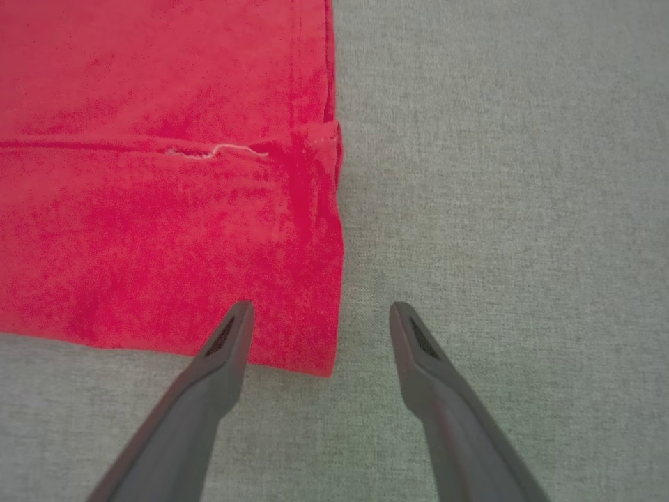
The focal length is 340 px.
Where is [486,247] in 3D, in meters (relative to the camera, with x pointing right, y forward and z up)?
(0.066, 0.155, 0.002)

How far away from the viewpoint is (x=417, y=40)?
191mm

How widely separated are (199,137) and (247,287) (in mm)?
74

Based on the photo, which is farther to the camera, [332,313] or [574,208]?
[574,208]

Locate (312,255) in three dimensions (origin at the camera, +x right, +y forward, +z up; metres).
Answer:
(-0.008, 0.133, -0.002)

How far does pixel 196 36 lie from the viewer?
17.0cm

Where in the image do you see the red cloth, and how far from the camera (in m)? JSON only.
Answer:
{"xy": [80, 209], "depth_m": 0.130}

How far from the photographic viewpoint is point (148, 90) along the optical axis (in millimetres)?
158

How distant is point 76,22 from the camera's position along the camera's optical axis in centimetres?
16.7

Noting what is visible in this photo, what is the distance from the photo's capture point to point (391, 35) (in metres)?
0.190

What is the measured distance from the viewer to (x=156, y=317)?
0.126 metres

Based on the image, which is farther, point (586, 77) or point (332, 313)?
point (586, 77)

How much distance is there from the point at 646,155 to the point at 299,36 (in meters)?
0.190

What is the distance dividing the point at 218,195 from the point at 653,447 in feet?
0.671

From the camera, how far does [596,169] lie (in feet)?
0.572

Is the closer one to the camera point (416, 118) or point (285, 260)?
point (285, 260)

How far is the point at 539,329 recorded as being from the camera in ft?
0.483

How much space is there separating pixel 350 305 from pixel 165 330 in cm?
7.3
